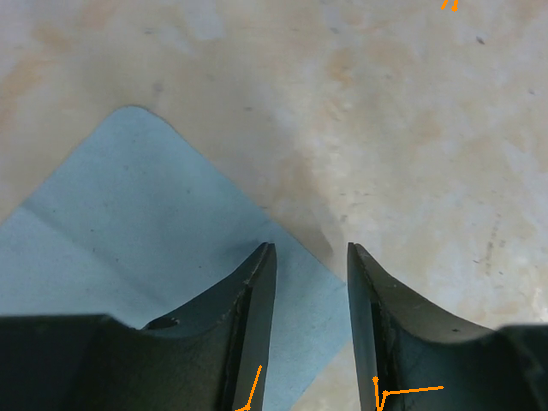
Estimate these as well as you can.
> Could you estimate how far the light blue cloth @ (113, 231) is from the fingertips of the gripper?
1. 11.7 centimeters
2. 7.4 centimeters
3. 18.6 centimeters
2
